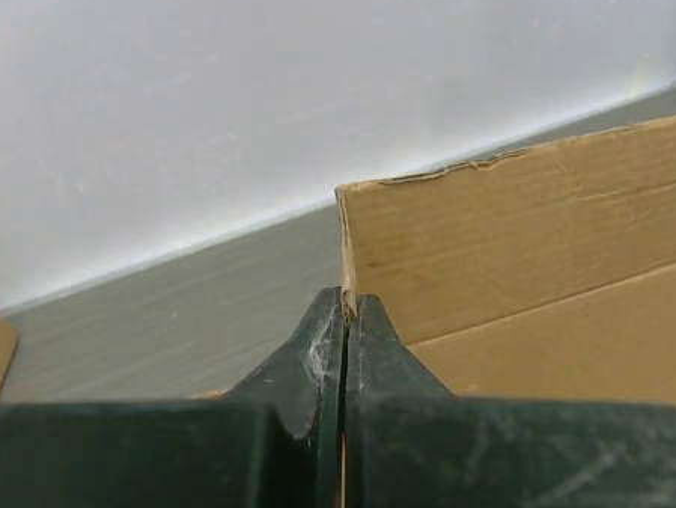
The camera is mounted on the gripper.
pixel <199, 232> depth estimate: 54.8 cm.
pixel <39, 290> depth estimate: 51.6 cm.
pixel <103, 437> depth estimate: 3.4 cm.
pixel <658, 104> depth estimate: 67.1 cm.
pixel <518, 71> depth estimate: 60.8 cm.
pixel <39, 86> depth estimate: 43.2 cm.
